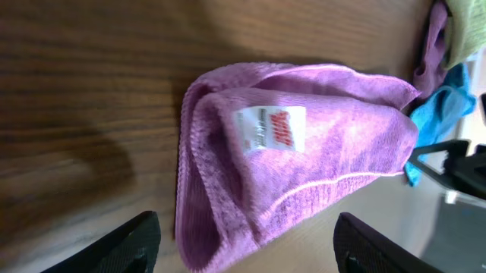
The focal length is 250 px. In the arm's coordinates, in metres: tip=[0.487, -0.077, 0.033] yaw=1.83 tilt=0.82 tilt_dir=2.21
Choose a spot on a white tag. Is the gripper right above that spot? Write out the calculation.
White tag: pixel (270, 125)
Going straight down, the gripper lands at: (188, 193)
Offset right in the picture ~ 0.025 m
Offset up in the picture ~ 0.035 m
Picture right, in the arm's axes = (cos(yaw), sin(yaw)) = (cos(1.83), sin(1.83)) = (-0.256, 0.967)
Picture up, in the arm's axes = (-sin(yaw), cos(yaw)) = (-0.967, -0.256)
Move = offset right * picture right + offset up * picture up = 0.025 * (-0.256, 0.967) + 0.035 * (-0.967, -0.256) = (-0.040, 0.015) m
New position = tip + move = (0.487, -0.077) + (-0.040, 0.015) = (0.447, -0.062) m
Distance to move = sqrt((-0.040)**2 + 0.015**2) = 0.043 m
Lined up (within 0.02 m)? 0.043 >= 0.02, so no
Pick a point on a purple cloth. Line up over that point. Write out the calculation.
Purple cloth: pixel (429, 73)
Going straight down, the gripper lands at: (188, 193)
Offset right in the picture ~ 0.399 m
Offset up in the picture ~ 0.079 m
Picture right, in the arm's axes = (cos(yaw), sin(yaw)) = (cos(1.83), sin(1.83)) = (-0.256, 0.967)
Picture up, in the arm's axes = (-sin(yaw), cos(yaw)) = (-0.967, -0.256)
Move = offset right * picture right + offset up * picture up = 0.399 * (-0.256, 0.967) + 0.079 * (-0.967, -0.256) = (-0.179, 0.366) m
New position = tip + move = (0.487, -0.077) + (-0.179, 0.366) = (0.308, 0.289) m
Distance to move = sqrt((-0.179)**2 + 0.366**2) = 0.407 m
Lined up to begin with (within 0.02 m)? 0.407 >= 0.02, so no
